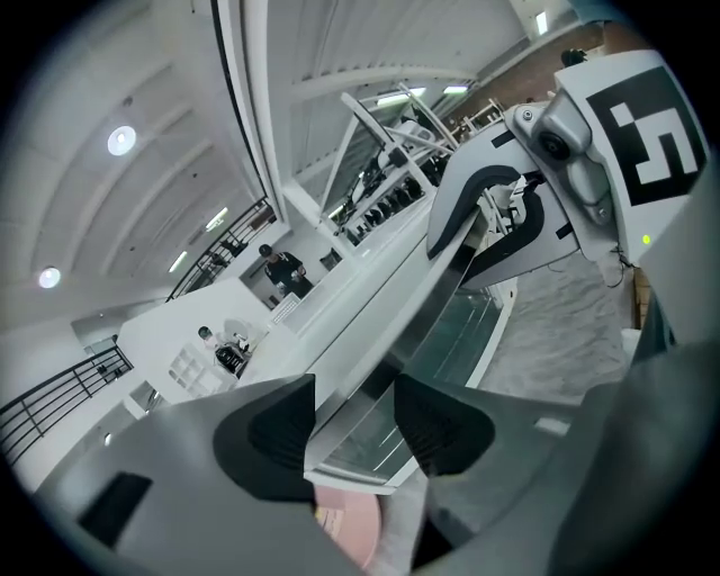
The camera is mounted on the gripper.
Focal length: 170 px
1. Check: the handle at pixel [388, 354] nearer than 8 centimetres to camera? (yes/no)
No
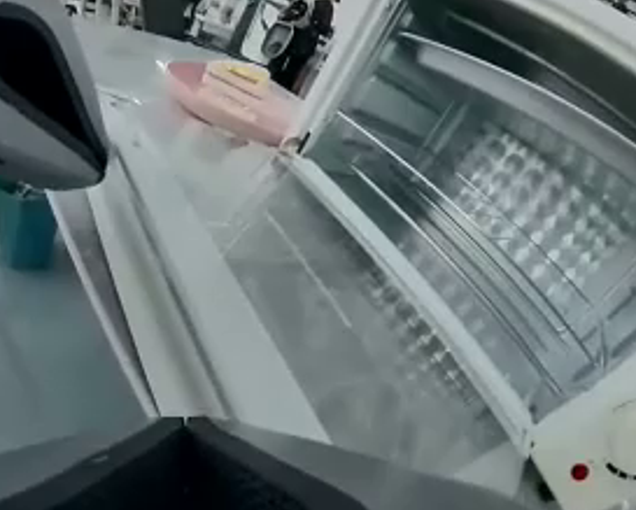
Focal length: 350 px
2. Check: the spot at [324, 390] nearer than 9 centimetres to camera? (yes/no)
No
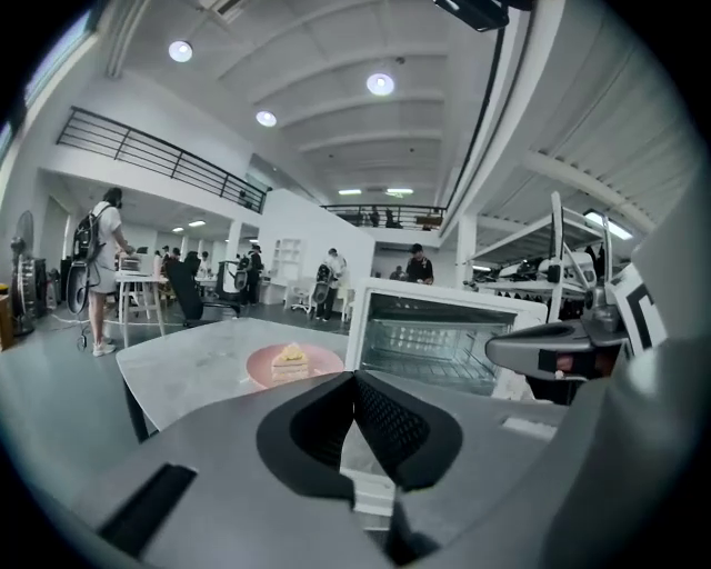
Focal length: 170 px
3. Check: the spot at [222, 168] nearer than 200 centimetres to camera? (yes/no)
No
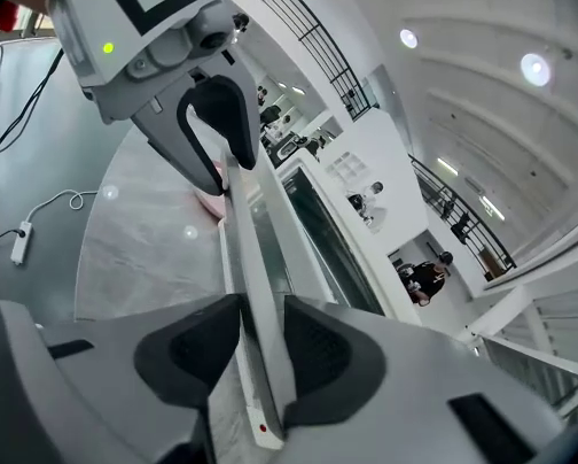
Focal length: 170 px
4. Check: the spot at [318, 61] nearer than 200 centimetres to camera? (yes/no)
No
